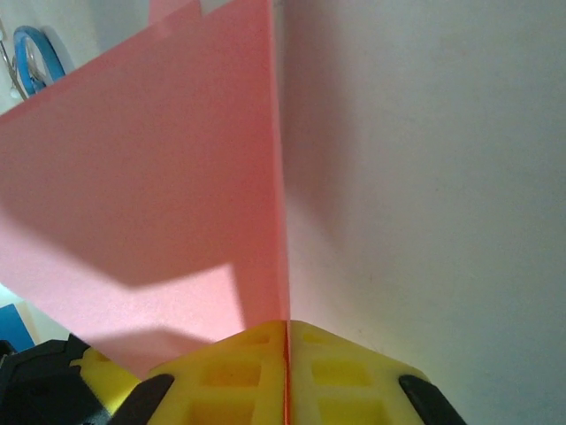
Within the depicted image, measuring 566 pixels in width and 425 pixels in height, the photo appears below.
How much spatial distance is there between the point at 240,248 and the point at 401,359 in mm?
55

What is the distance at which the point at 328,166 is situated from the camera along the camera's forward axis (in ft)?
0.263

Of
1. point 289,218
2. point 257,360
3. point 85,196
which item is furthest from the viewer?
point 85,196

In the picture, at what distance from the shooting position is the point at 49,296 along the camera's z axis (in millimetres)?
130

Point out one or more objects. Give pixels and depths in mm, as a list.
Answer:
- wing (159,177): 109 mm

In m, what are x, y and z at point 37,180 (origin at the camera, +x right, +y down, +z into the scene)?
(-0.083, -0.011, 0.116)

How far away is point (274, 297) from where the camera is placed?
0.368ft

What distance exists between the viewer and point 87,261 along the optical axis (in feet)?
0.415

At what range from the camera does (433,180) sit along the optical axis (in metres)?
0.061

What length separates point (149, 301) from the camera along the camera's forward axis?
0.131 meters

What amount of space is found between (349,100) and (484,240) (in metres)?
0.036

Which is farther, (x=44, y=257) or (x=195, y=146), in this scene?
(x=44, y=257)

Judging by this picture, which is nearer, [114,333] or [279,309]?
[279,309]

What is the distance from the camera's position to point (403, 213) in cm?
6.8

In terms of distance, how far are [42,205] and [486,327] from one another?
0.135 metres

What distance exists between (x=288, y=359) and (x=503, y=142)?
5.4 cm

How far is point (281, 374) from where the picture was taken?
65 mm

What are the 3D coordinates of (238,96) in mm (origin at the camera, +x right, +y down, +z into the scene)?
(-11, -29, 89)
